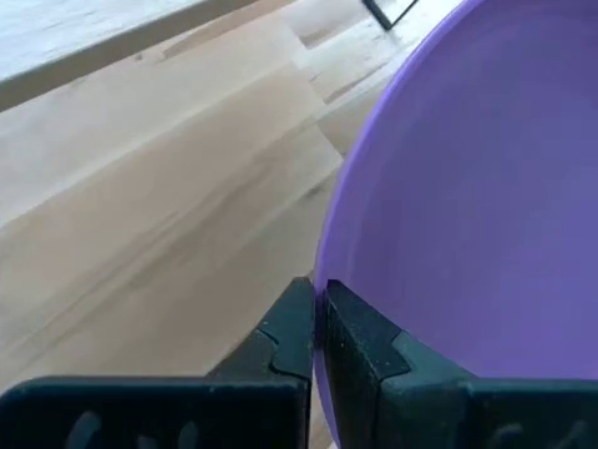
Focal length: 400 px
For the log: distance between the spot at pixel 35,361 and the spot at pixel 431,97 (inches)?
In the real scene, the spot at pixel 35,361 and the spot at pixel 431,97 are separated by 8.7 in, point to point.
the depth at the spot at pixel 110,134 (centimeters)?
The distance between the lens and the spot at pixel 110,134 is 25.1 cm.
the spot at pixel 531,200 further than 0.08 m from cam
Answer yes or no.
yes
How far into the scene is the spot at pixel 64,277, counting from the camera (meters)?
From where the picture was taken, the spot at pixel 64,277 is about 0.217 m away.
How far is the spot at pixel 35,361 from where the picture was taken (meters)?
From the viewpoint of this photo, the spot at pixel 35,361 is 0.200 m away.
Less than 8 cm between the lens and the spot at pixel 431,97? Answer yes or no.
no
